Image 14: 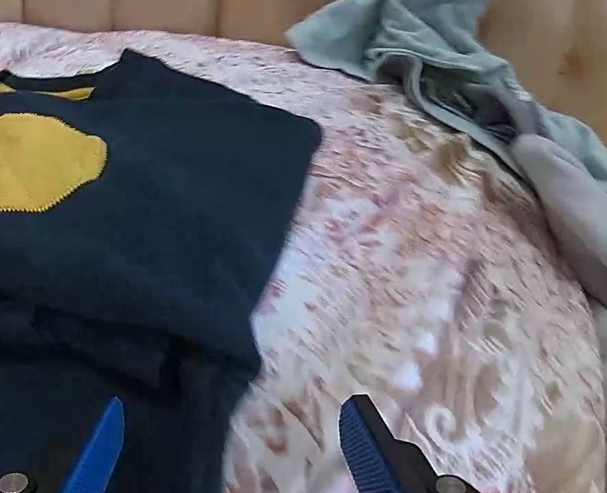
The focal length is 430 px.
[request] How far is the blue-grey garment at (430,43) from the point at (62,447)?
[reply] That's roughly 0.386 meters.
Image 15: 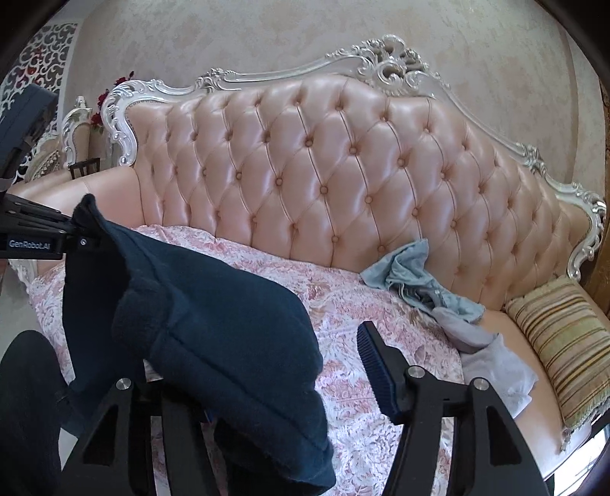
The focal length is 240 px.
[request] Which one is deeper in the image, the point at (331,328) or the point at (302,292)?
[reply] The point at (302,292) lies farther out.
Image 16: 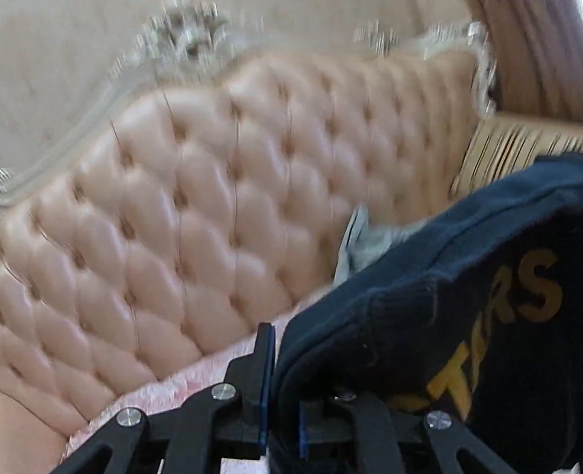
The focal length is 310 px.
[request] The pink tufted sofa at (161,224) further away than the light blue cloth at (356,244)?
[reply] nope
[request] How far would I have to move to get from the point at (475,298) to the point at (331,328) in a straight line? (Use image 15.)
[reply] About 0.574 meters.
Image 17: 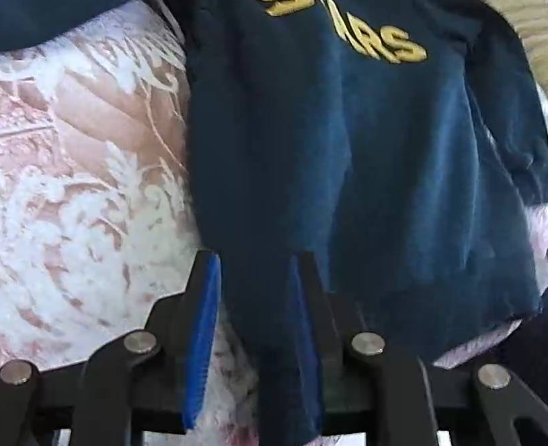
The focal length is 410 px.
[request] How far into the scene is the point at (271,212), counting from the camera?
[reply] 0.199 meters, roughly.
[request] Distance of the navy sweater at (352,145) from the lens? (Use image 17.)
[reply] Roughly 0.263 meters from the viewpoint.
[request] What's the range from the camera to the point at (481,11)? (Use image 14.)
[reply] About 0.361 meters from the camera.
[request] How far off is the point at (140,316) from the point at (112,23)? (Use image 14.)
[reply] Looks like 0.455 meters.
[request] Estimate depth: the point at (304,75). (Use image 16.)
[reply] Around 0.686 meters.
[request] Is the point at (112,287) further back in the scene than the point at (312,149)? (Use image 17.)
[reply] nope
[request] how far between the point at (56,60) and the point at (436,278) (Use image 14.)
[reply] Just about 0.339 meters.
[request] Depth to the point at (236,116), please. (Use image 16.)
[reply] Around 0.644 meters.
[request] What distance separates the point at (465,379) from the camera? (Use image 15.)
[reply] 0.314 meters, roughly.
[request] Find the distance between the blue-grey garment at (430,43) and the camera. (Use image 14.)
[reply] Looks like 0.337 meters.
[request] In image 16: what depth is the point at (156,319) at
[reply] Roughly 0.612 meters from the viewpoint.
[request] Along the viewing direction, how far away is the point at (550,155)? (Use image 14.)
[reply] About 0.232 meters.
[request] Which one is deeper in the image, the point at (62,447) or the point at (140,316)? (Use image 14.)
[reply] The point at (140,316) lies farther out.
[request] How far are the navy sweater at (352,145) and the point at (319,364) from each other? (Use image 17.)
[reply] It's about 0.203 meters.
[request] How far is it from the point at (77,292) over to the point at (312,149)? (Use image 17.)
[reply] That's roughly 0.142 meters.
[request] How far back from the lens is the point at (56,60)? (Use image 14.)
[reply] About 0.296 meters from the camera.
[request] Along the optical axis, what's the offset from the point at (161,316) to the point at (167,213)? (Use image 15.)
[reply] Looks like 0.735 meters.
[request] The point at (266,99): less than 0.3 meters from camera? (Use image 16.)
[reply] nope
